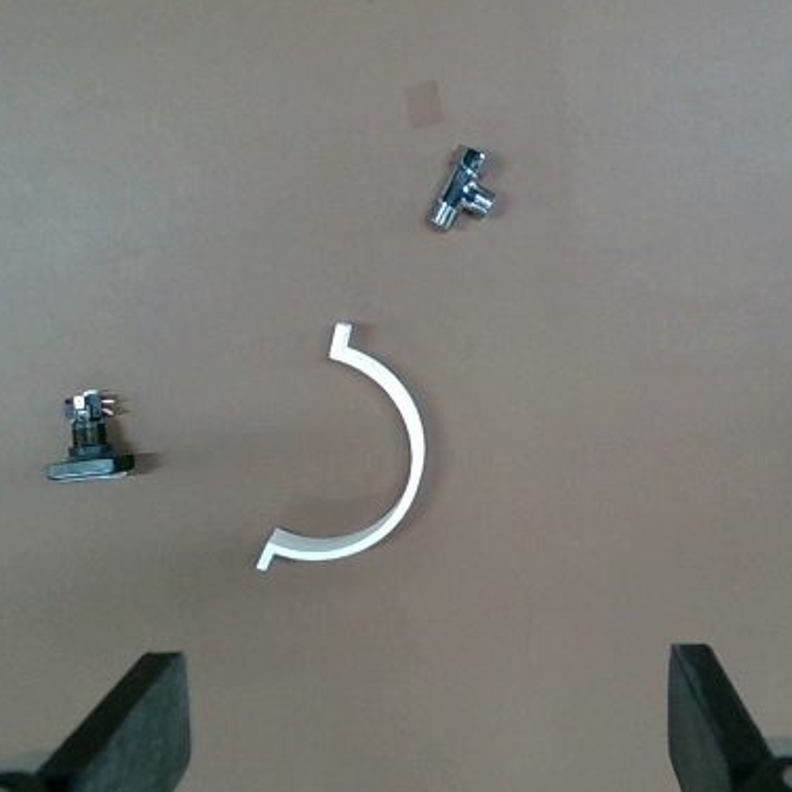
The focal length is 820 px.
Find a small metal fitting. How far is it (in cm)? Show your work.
Position in the image: (91, 460)
Edges: (90, 390), (90, 479)
Size in pixels = 479 − 390 = 89 px
True size ≈ 6.5 cm
Depth = focal length × true size ÷ size in pixels = 820 × 6.5 ÷ 89 = 59.9 cm
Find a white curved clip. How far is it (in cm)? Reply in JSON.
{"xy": [283, 544], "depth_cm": 60.7}
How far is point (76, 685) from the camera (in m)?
0.636
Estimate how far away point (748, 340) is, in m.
0.604
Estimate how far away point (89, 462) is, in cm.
59.5
